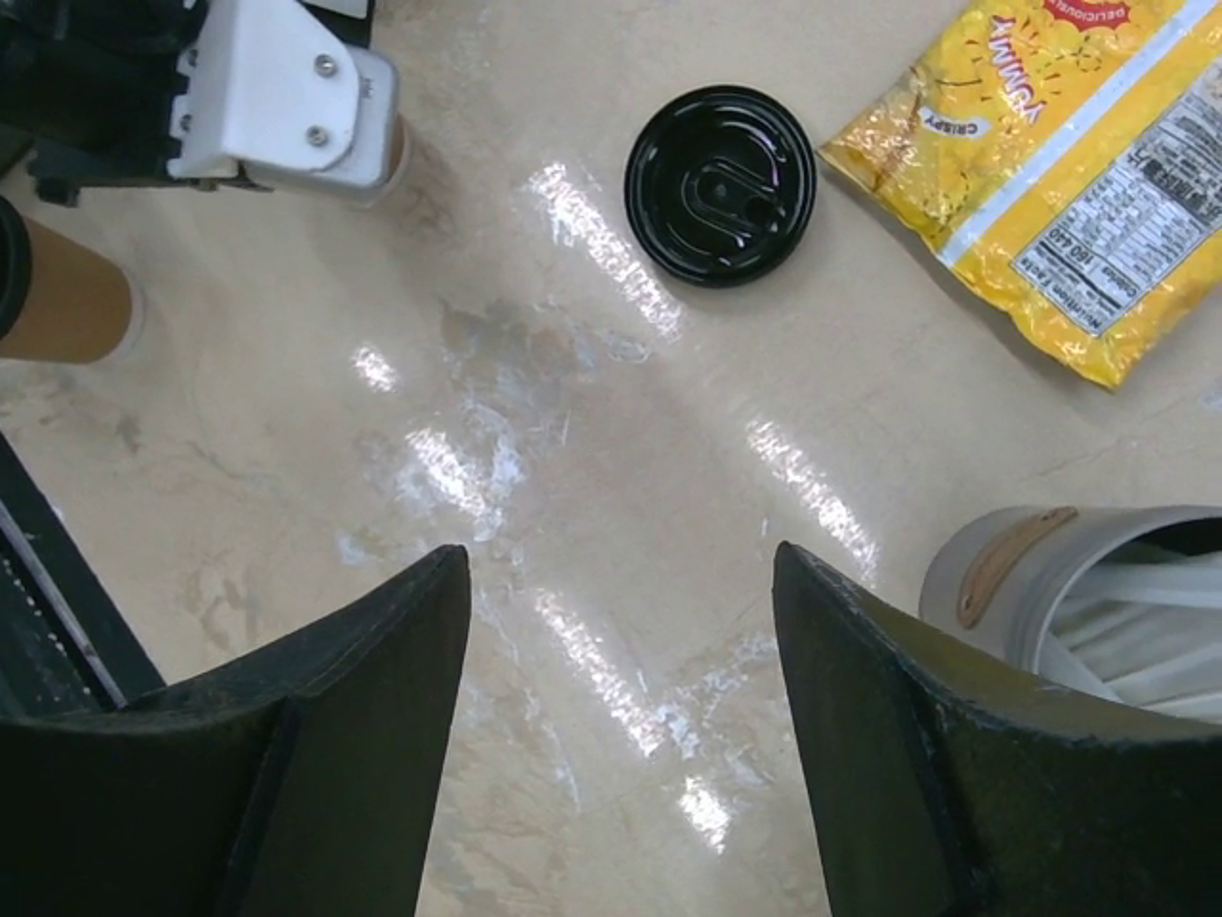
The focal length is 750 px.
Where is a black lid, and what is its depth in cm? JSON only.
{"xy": [718, 186], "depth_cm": 36.6}
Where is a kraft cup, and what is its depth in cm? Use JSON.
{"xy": [995, 587], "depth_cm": 25.6}
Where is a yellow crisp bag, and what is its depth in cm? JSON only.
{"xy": [1045, 148], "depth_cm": 33.4}
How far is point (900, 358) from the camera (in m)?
0.367
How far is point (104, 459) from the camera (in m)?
0.448
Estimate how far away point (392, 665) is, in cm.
10.0
